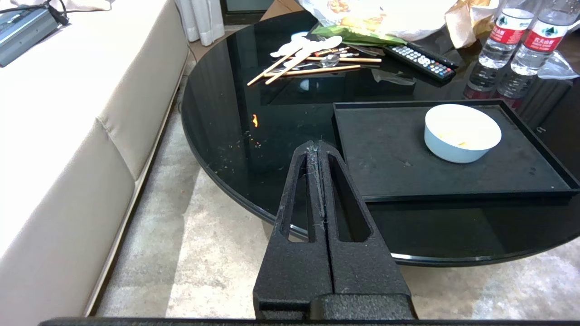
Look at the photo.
[request] Which sits closer to the camera, the spot at pixel [447, 110] or the spot at pixel [467, 299], in this frame?
[reply] spot at pixel [447, 110]
[request] Please tell me whether the spot at pixel [172, 132] or the spot at pixel [430, 219] is farther from the camera.
[reply] spot at pixel [172, 132]
[request] Does the spot at pixel [442, 226] or the spot at pixel [445, 132] sit farther from the camera?
[reply] spot at pixel [445, 132]
[request] Give me the depth of the spot at pixel [258, 128]. Answer in cm.
[reply] 57.1
[request] Based on this photo, what's the distance between the spot at pixel [172, 132] and the spot at pixel [442, 226], in cm?
[reply] 112.7
